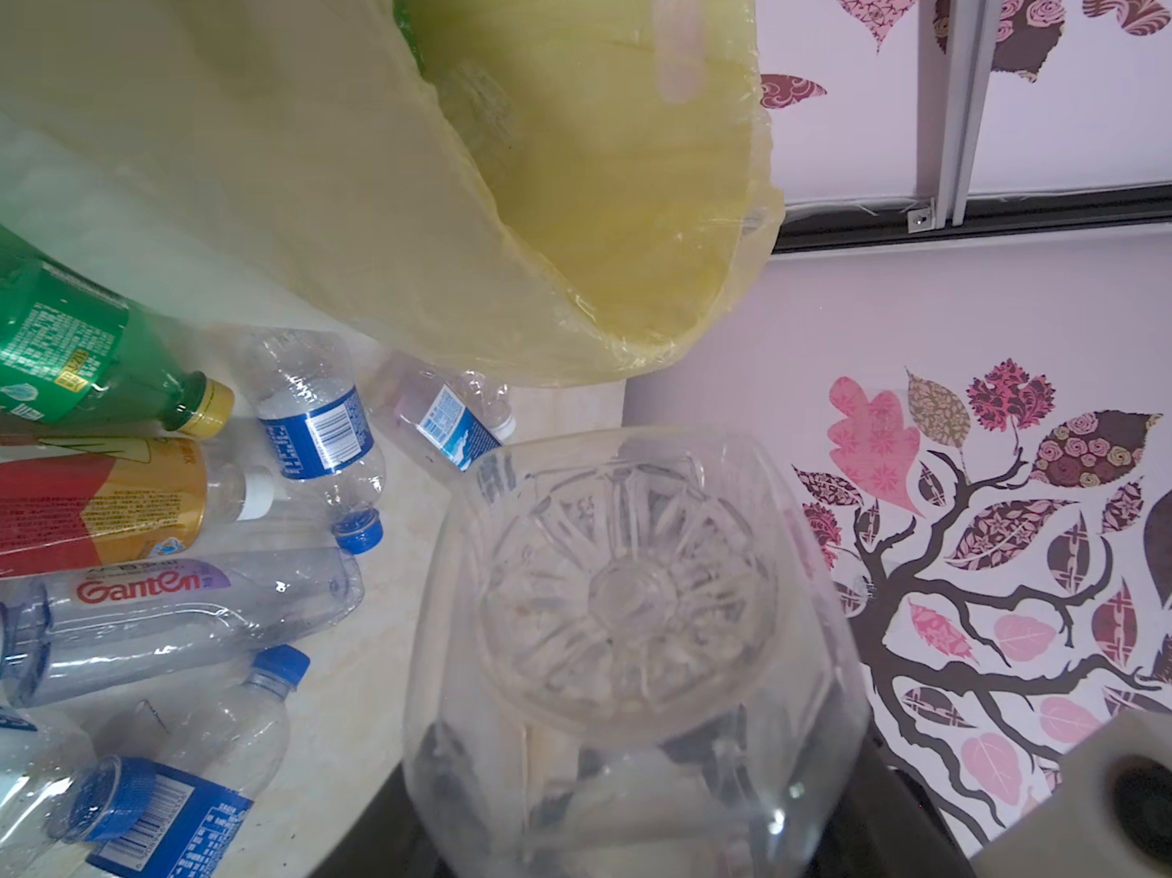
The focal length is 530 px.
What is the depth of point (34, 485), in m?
0.218
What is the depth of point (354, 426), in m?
0.345
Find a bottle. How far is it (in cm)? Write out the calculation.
Location: (110, 627)
Edges: (121, 565), (149, 677)
Apparent size = sqrt((149 - 121)**2 + (677 - 565)**2) = 115 px
True size ~ 5.5 cm
Distance from the camera = focal length * true size / apparent size = 530 * 5.5 / 115 = 25.3 cm
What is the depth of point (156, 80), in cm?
9.7
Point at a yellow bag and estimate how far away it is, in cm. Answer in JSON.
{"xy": [184, 115], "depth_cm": 10.2}
